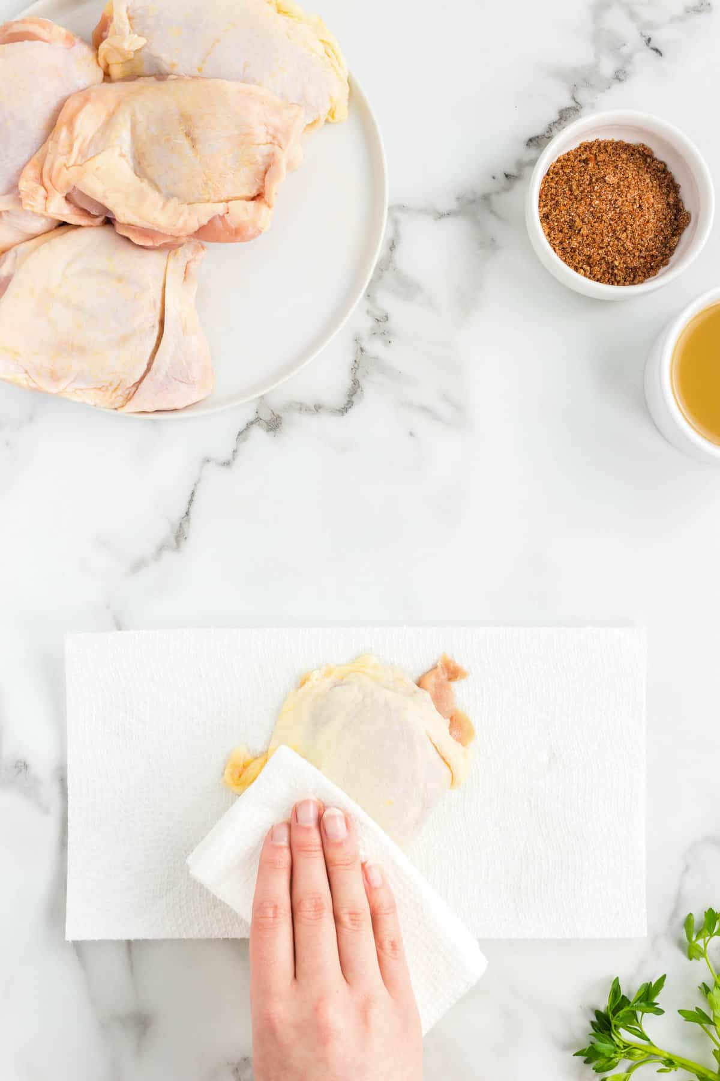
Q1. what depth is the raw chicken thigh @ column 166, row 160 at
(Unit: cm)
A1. approx. 53.3 centimeters

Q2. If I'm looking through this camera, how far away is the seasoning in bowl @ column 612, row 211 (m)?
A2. approx. 0.576 meters

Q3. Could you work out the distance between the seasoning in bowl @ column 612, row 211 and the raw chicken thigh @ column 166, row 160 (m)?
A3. approx. 0.209 meters

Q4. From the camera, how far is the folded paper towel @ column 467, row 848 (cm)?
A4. approx. 59.1 centimeters

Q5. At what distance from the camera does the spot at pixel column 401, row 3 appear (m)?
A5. approx. 0.596 meters

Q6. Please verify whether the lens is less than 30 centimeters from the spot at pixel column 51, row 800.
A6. no

